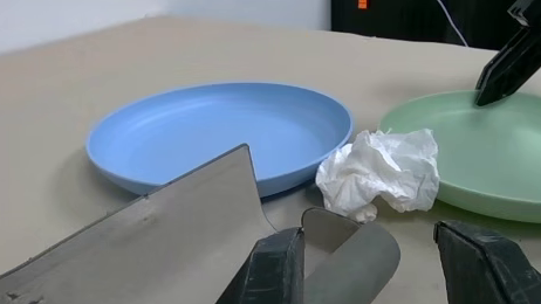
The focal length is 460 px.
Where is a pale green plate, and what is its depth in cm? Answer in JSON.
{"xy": [528, 158], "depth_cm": 34.8}
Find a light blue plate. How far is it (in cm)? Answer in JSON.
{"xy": [162, 135], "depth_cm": 37.0}
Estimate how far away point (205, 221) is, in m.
0.221
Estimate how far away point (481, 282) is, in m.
0.078
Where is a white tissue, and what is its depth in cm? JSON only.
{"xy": [388, 166], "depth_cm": 24.7}
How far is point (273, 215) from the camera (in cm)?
27.9
